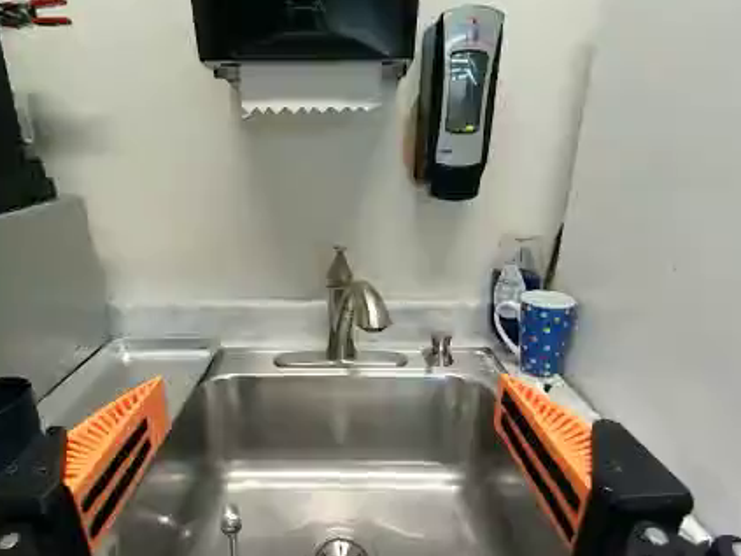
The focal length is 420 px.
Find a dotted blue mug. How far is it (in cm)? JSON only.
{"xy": [547, 311], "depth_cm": 71.3}
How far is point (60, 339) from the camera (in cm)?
71.6
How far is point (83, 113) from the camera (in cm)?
78.5
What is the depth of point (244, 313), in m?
0.892
